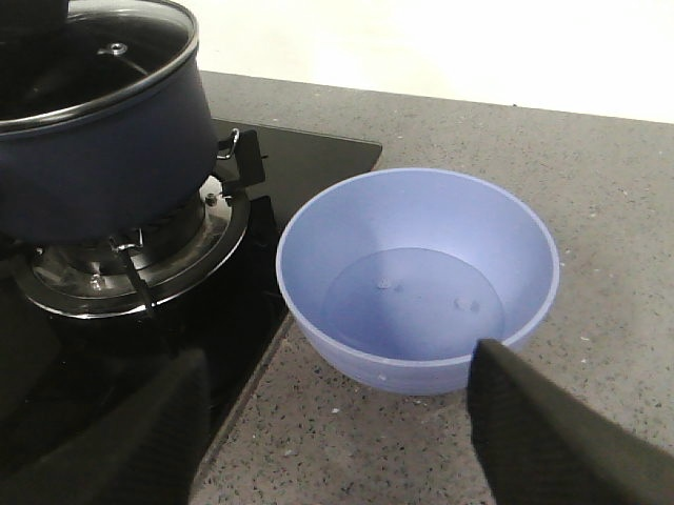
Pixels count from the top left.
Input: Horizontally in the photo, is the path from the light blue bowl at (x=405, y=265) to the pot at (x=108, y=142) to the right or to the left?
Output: Left.
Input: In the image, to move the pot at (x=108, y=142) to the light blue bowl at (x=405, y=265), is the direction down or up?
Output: Down.
